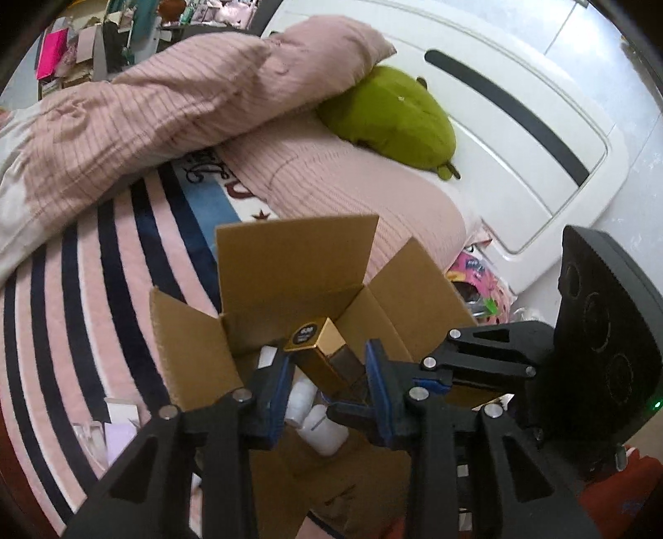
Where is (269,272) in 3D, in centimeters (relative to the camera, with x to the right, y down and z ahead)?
(-4.2, -0.6, 17.1)

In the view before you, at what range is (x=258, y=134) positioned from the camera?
40.8 centimetres

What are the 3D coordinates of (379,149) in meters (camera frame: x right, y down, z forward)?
(0.107, -0.289, 0.501)

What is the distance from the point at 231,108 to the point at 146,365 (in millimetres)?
390

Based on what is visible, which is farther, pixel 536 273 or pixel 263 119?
pixel 536 273

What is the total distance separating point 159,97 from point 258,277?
327 mm

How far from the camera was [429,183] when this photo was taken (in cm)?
46.0

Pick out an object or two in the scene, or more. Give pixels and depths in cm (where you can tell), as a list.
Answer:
- open cardboard box (290, 265): 17.9 cm
- white headboard (518, 137): 40.6 cm
- green plush (390, 120): 43.2 cm
- pink ribbed duvet (166, 95): 23.0 cm
- striped blanket (95, 265)

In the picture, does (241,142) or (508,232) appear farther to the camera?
(508,232)

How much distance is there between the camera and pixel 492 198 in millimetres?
504

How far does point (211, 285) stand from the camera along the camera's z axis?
294mm

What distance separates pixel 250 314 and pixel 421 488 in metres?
0.168

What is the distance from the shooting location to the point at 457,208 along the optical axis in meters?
0.449

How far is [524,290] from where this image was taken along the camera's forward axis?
0.549 meters

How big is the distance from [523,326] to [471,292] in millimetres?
342

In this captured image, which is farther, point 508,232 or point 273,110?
point 508,232

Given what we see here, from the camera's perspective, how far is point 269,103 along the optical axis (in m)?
0.343

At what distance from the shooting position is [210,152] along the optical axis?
43.8cm
